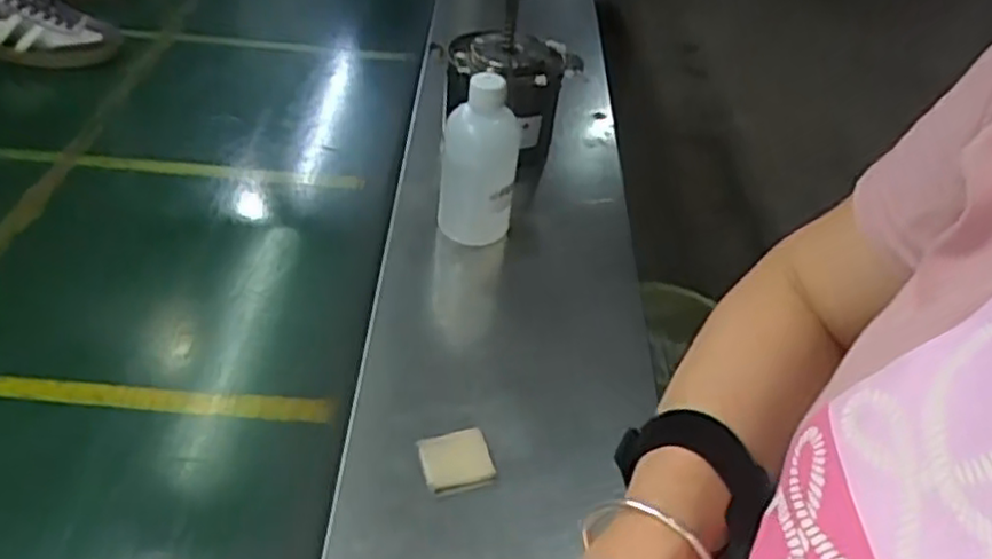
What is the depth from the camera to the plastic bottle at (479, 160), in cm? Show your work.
Edges: (489, 72), (468, 246)
Physical size parallel to the image plane ≈ 18.8 cm
Apparent size = √((489 - 468)² + (246 - 72)²) = 175 px
Focal length ≈ 820 px
Distance = focal length × physical size / apparent size = 820 × 18.8 / 175 = 88.1 cm
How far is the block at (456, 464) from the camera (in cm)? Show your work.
Edges: (422, 469), (490, 452)
Physical size parallel to the image plane ≈ 5.7 cm
Apparent size = √((490 - 422)² + (469 - 452)²) = 70 px
Distance = focal length × physical size / apparent size = 820 × 5.7 / 70 = 66.8 cm
